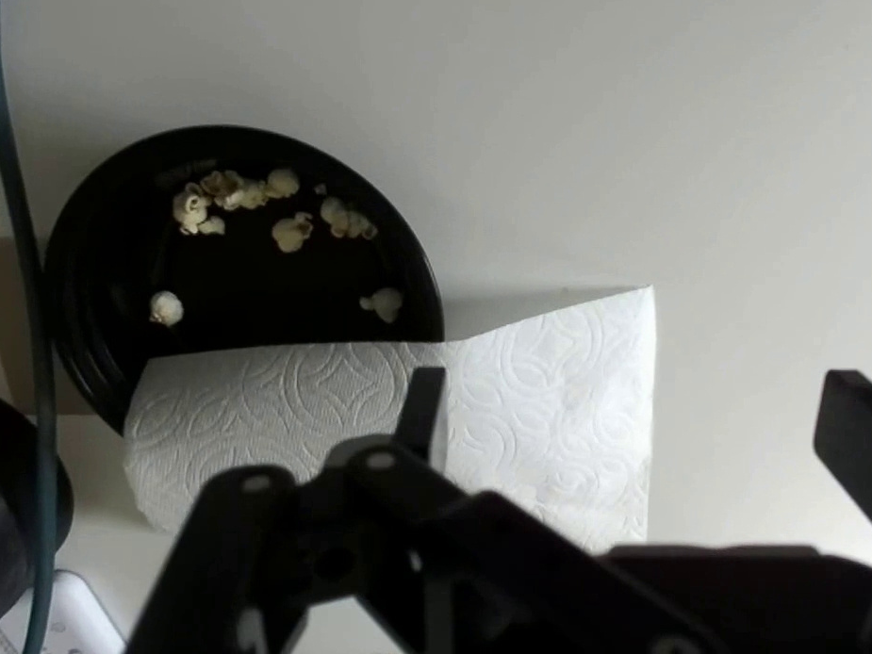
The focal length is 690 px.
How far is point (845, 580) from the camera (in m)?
0.090
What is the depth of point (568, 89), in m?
0.322
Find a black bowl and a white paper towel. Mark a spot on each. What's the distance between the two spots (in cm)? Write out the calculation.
Black bowl: pixel (265, 297), depth ≈ 36.0 cm
White paper towel: pixel (551, 377), depth ≈ 35.3 cm
Gap in the image plane ≈ 15.4 cm
Depth gap = 36.0 − 35.3 = 0.7 cm
Distance = √(gap in the image plane² + depth gap²) = √(15.4² + 0.7²) = 15.4 cm
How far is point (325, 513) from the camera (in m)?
0.110
